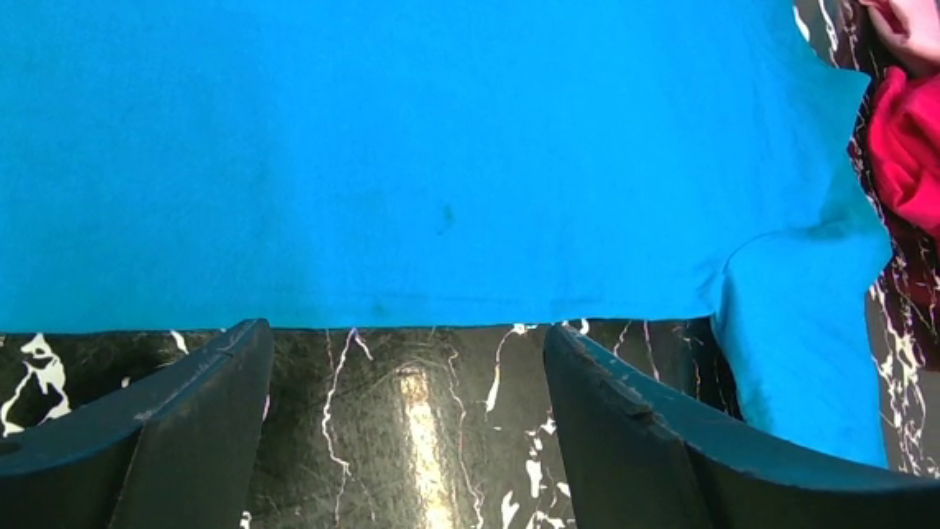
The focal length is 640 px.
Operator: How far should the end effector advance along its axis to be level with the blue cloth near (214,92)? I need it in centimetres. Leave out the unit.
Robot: 10.7
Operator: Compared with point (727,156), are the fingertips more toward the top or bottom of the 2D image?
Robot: bottom
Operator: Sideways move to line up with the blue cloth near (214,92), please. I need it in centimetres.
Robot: left by 6.9
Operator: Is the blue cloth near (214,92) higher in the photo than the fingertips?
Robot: yes
